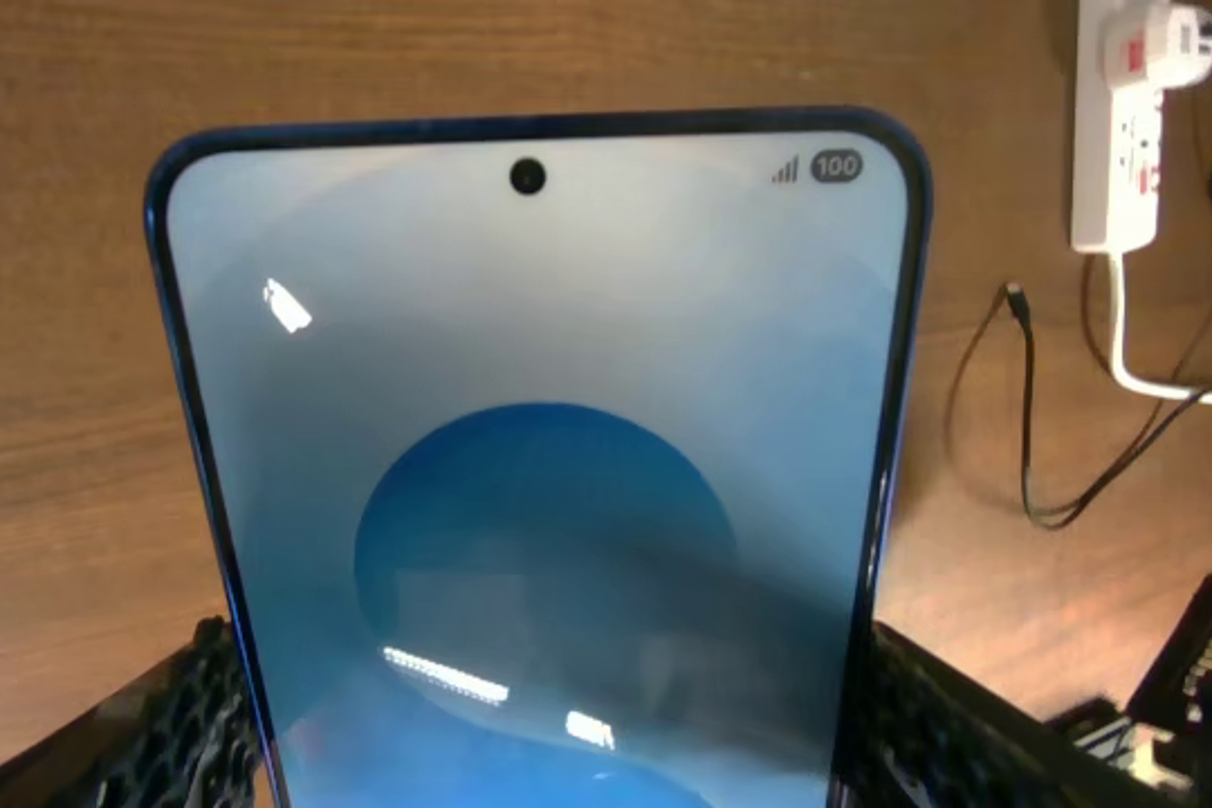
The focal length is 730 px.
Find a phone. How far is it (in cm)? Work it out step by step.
Position in the image: (539, 326)
Edges: (196, 456), (894, 456)
Size in pixels = 894 - 196 = 698 px
Actual size ≈ 7.6 cm
Distance = focal length · actual size / size in pixels = 730 · 7.6 / 698 = 7.9 cm
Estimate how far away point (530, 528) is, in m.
0.08
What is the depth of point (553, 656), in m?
0.09
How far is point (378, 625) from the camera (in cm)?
8.7
